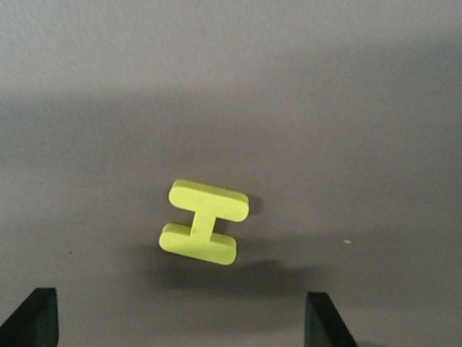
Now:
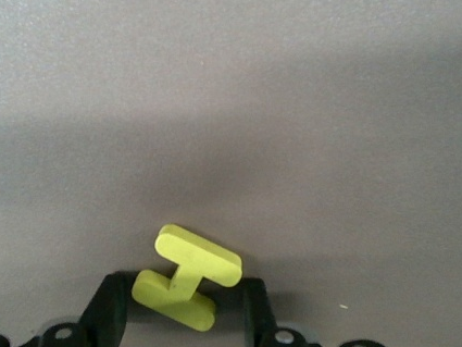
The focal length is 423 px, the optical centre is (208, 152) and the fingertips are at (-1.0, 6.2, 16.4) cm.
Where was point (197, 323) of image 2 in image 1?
[220, 259]
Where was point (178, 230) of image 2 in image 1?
[189, 183]
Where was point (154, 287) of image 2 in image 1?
[177, 236]
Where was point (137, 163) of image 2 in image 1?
[148, 130]
